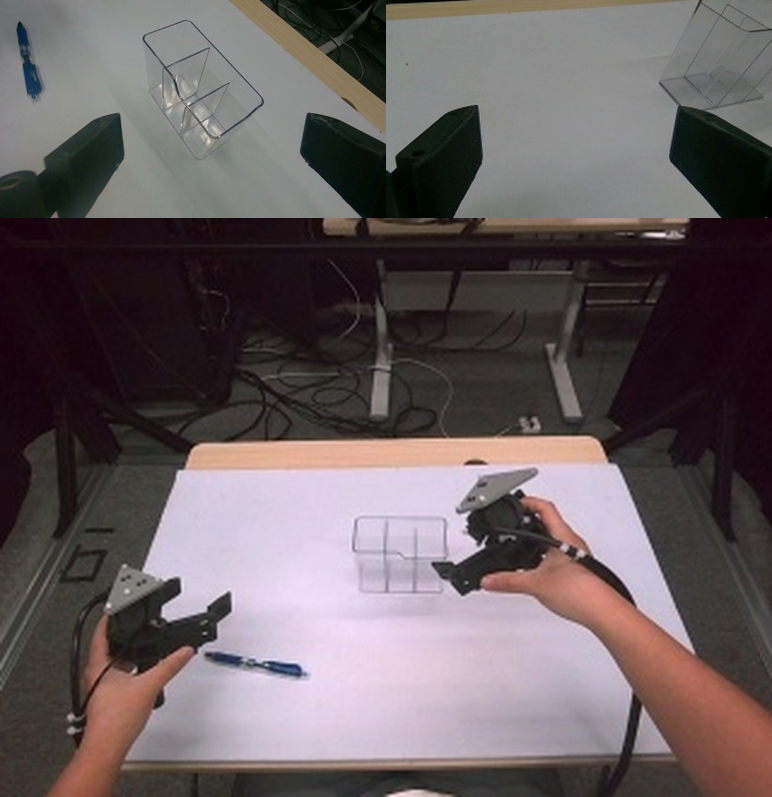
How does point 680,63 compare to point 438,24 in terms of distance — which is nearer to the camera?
point 680,63

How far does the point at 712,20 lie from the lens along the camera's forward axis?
0.240 meters

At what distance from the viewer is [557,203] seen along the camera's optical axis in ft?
0.631

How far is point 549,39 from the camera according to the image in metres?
0.355

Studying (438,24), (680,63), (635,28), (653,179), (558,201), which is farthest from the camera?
(635,28)

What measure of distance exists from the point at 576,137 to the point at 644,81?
0.433 feet

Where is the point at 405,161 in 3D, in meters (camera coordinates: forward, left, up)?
(0.063, 0.047, -0.014)

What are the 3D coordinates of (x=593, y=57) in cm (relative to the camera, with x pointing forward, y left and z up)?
(34.2, -1.9, 7.0)

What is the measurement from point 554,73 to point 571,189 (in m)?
0.151

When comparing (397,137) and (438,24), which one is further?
(438,24)

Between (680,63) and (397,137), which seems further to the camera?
(680,63)

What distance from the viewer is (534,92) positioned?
27.5 cm

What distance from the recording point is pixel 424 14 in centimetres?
37.5

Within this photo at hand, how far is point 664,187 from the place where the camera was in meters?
0.219

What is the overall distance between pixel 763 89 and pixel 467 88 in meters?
0.346

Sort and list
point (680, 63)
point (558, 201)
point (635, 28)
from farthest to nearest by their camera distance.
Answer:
point (635, 28) → point (680, 63) → point (558, 201)

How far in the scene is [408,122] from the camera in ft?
0.720

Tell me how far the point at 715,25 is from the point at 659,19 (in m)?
0.232

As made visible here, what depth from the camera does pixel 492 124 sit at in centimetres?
23.6

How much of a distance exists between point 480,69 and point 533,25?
0.125 metres

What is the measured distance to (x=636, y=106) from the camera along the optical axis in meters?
0.286

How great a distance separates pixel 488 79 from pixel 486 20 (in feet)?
0.439

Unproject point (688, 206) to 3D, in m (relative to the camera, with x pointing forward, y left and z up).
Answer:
(0.210, -0.090, -0.081)
